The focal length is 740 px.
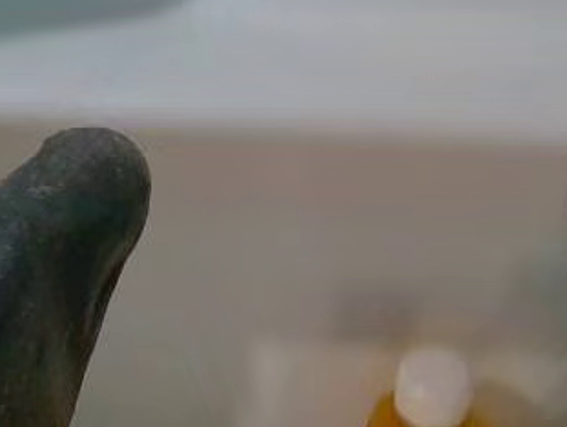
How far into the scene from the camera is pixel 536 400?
1.023 feet

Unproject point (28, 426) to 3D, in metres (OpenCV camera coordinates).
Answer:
(-0.023, 0.019, 0.069)

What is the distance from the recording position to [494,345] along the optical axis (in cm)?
29.6

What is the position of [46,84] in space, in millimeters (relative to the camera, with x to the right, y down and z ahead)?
(-57, -31, 175)

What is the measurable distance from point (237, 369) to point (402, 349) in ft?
0.225

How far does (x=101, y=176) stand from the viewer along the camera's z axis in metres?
0.089

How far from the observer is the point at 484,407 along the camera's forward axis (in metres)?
0.320

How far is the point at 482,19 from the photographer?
0.670ft

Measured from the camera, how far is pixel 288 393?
32.4 cm

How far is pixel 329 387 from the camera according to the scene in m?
0.322

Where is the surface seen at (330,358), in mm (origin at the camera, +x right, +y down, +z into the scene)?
(19, 59, 311)

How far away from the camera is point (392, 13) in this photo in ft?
0.674

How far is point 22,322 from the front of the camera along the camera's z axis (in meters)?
0.067
